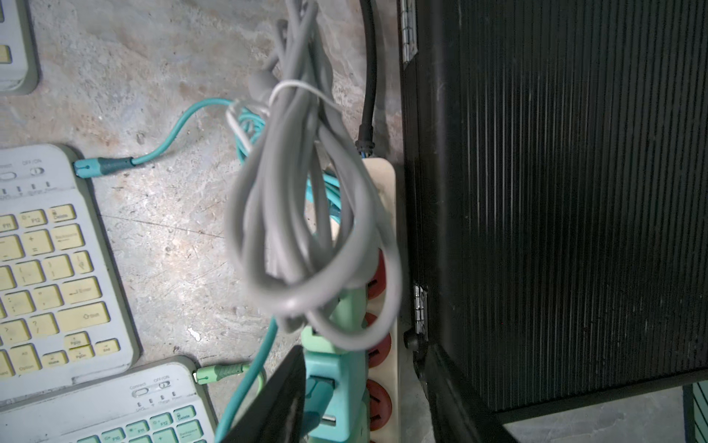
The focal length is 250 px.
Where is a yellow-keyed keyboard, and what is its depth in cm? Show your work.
Position in the image: (65, 329)
Edge pixels: (67, 158), (67, 385)
Apparent size = 385 − 158 = 227 px
Physical size ≈ 14.5 cm
Depth = focal length × physical size / apparent size = 250 × 14.5 / 227 = 16.0 cm
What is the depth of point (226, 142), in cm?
17.2
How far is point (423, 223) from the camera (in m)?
0.159
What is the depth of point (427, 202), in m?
0.151
